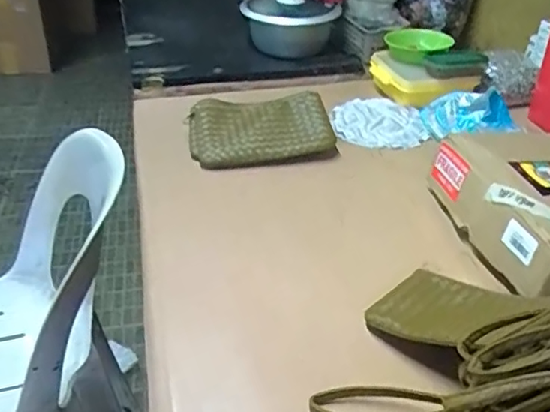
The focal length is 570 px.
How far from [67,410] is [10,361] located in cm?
16.9

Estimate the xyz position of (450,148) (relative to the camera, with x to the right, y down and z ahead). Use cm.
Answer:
(23.5, -7.6, 76.2)

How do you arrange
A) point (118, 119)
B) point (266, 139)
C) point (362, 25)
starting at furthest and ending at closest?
point (118, 119) > point (362, 25) > point (266, 139)

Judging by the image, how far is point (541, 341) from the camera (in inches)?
16.37

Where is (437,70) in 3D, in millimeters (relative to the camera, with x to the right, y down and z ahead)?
(286, -238, 1004)

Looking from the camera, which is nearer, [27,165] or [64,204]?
[64,204]

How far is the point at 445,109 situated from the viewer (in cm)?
97.0

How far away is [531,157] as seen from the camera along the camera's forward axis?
0.72 m

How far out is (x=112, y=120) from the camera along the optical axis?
2.62 meters

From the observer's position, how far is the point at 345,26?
1.30m

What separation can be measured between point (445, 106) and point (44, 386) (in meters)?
0.77

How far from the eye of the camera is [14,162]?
2287 mm

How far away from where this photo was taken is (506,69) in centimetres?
105.2

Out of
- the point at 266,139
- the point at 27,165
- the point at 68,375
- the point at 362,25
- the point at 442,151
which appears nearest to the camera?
the point at 442,151

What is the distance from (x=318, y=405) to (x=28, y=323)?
0.79 m

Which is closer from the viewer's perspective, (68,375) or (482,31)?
(68,375)

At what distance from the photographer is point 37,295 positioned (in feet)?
3.78

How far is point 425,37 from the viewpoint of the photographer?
1.09 metres

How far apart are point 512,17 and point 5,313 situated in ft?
4.08

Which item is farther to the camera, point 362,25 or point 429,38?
point 362,25

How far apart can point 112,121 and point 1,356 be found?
1.72 metres

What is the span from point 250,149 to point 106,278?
1.10 metres

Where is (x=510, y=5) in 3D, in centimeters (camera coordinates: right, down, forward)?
(53.4, -45.4, 129.0)
